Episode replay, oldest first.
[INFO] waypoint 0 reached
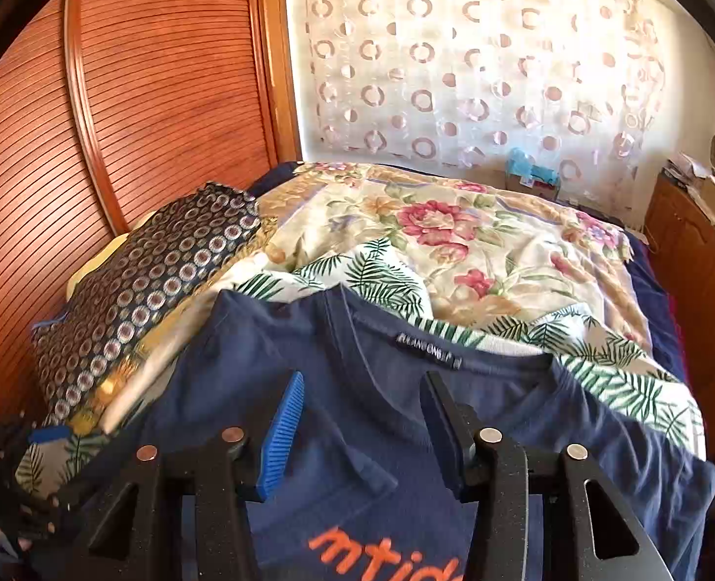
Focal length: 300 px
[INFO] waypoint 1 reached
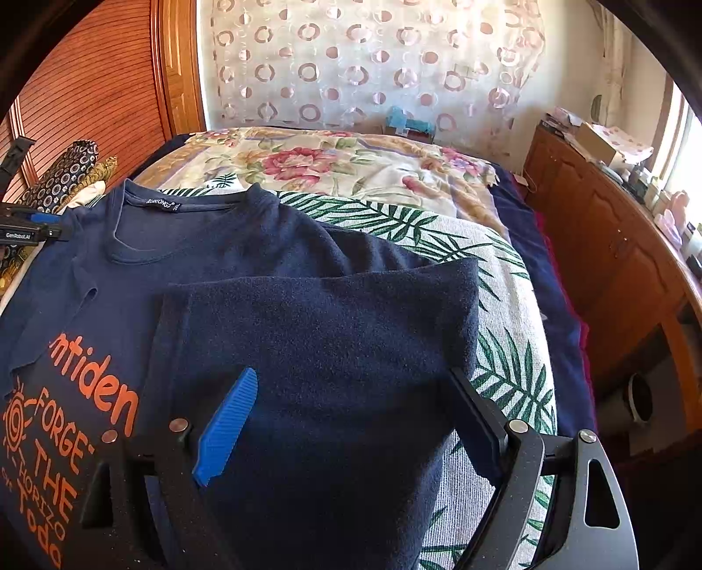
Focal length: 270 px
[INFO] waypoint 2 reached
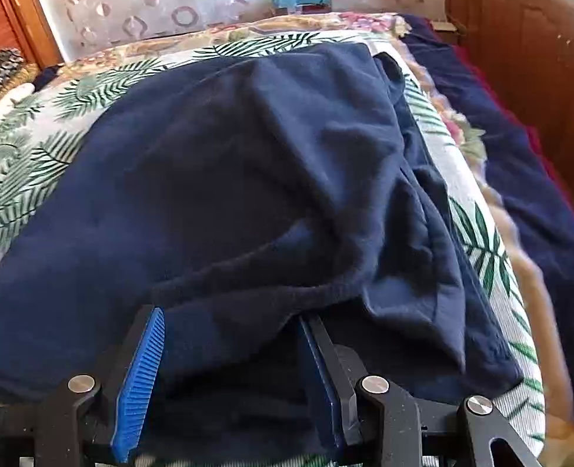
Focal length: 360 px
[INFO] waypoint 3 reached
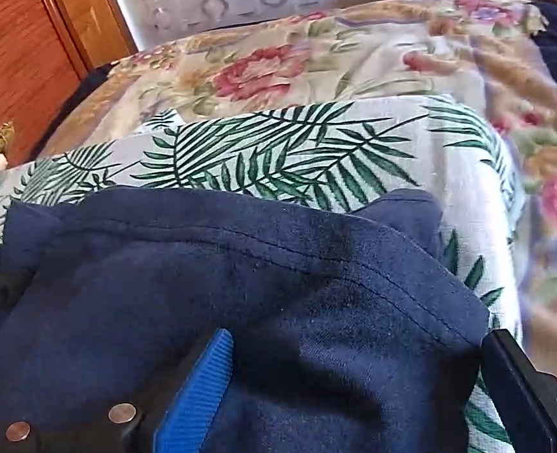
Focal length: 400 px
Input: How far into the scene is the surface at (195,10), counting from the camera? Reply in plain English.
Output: In camera coordinates, the surface at (195,10) has a depth of 1936 mm.
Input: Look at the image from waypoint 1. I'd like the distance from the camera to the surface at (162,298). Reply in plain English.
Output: The surface at (162,298) lies at roughly 146 mm from the camera.
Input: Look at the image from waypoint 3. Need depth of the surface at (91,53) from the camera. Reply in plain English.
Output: The range from the camera to the surface at (91,53) is 1942 mm.
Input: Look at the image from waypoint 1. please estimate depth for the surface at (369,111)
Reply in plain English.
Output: The estimated depth of the surface at (369,111) from the camera is 1505 mm.
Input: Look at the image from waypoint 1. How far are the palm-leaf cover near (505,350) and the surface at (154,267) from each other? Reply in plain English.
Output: The estimated distance from the surface at (154,267) to the palm-leaf cover near (505,350) is 235 mm.
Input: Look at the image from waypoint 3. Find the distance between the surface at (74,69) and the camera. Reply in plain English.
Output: The surface at (74,69) sits 1272 mm from the camera.
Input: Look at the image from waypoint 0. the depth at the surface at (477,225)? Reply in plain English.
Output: The distance from the camera to the surface at (477,225) is 851 mm.
